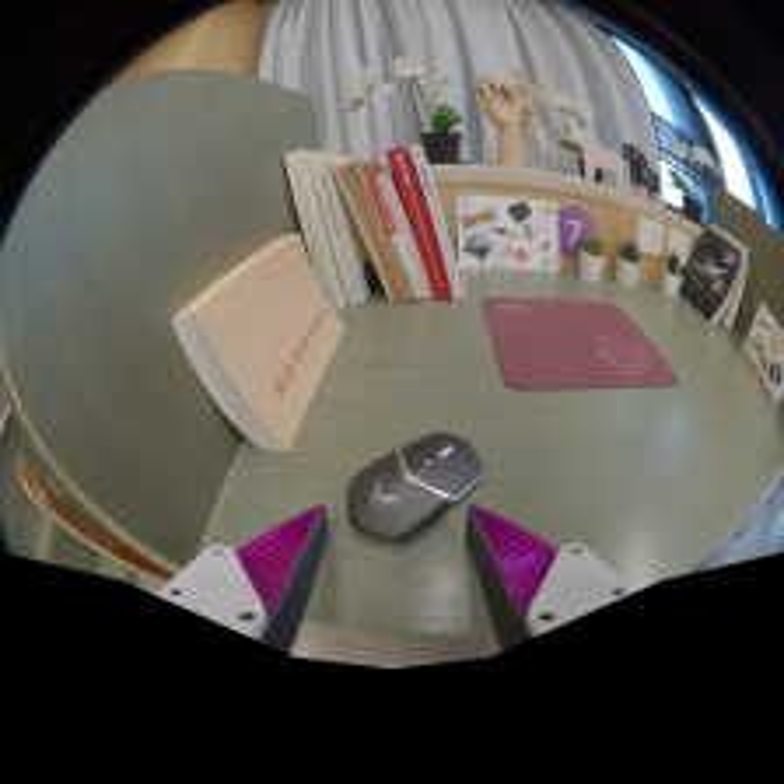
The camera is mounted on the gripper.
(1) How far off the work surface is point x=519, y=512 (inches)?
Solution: about 0.0 inches
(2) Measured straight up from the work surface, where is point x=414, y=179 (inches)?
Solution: about 7.6 inches
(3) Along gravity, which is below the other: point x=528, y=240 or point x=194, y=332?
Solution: point x=528, y=240
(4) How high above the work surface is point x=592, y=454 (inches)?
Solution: about 0.0 inches
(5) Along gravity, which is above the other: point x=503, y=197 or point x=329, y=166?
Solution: point x=329, y=166
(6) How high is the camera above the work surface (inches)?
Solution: about 8.2 inches
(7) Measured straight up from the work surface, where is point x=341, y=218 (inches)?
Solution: about 5.8 inches
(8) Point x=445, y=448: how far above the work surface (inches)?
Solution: about 1.0 inches
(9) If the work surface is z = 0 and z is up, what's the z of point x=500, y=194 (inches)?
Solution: about 6.1 inches
